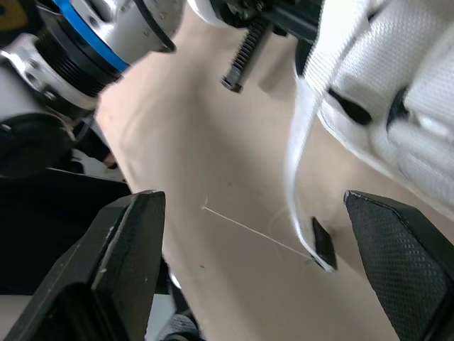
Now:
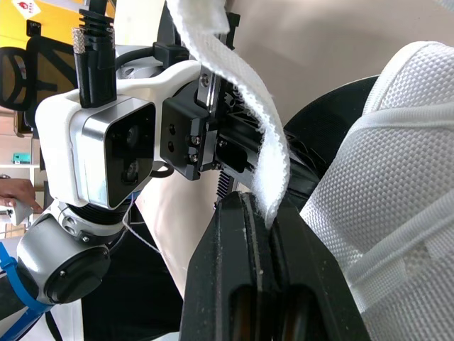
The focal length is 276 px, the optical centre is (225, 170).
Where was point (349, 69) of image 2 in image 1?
out of view
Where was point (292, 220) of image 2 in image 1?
on the gripper
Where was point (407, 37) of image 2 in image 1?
out of view
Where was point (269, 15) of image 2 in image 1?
out of view
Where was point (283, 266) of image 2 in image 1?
on the gripper
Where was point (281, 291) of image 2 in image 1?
on the gripper
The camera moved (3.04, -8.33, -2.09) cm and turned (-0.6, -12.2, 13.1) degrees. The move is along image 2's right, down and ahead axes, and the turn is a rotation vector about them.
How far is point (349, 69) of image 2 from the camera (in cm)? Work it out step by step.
Match in image 1: out of view, so can't triangulate
Estimated depth ≈ 12.9 cm
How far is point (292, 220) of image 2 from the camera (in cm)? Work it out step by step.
Match in image 1: it moves with the camera, so can't triangulate
Estimated depth ≈ 7.5 cm
